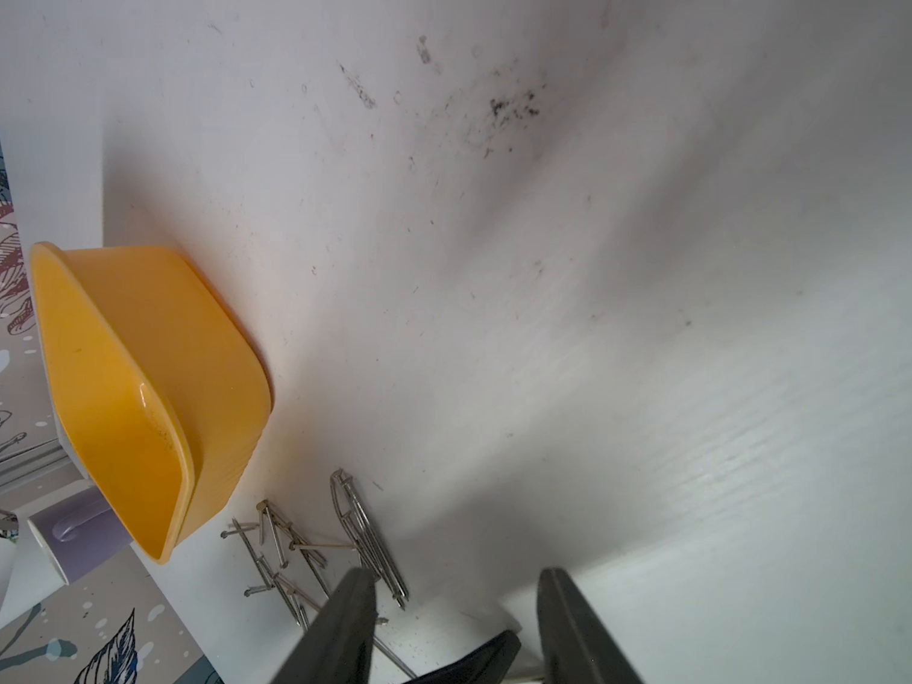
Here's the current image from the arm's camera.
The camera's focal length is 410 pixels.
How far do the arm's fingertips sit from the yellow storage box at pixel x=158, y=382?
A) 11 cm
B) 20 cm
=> B
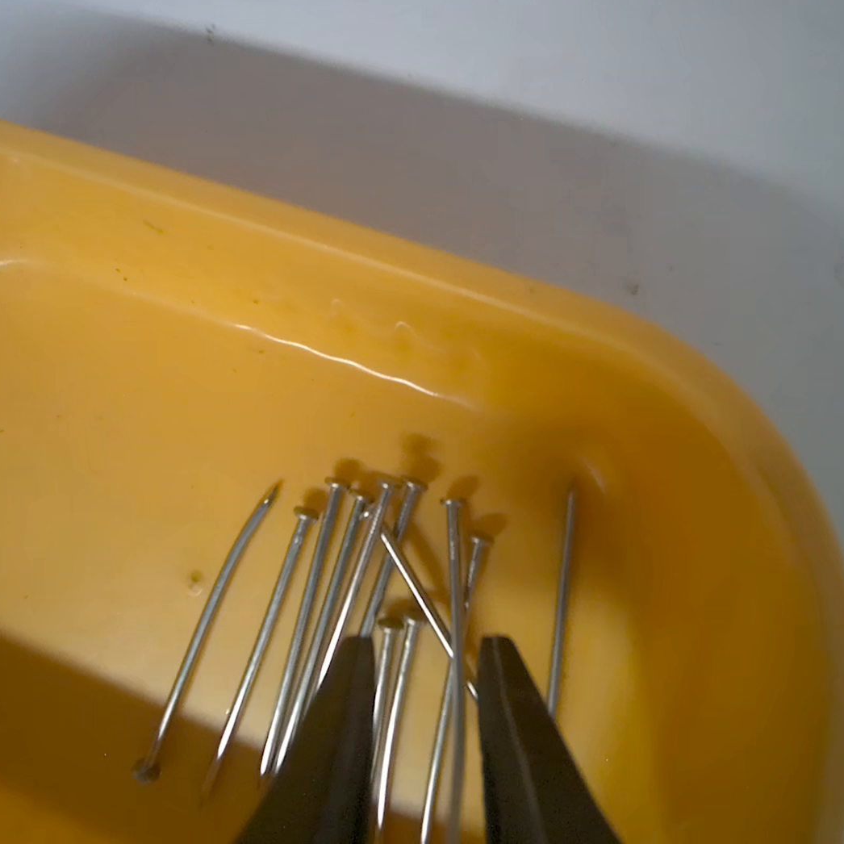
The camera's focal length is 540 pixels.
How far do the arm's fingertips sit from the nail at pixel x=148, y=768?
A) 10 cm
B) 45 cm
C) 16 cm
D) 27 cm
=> A
